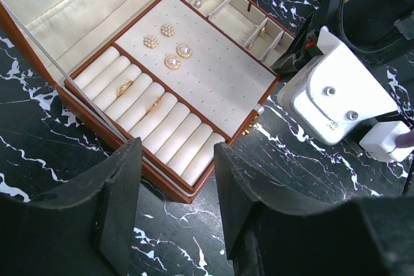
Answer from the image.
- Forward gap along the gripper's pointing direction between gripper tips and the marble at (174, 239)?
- The marble at (174, 239): 1.5cm.
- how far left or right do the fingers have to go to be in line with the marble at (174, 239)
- About 0.7cm to the left, I think.
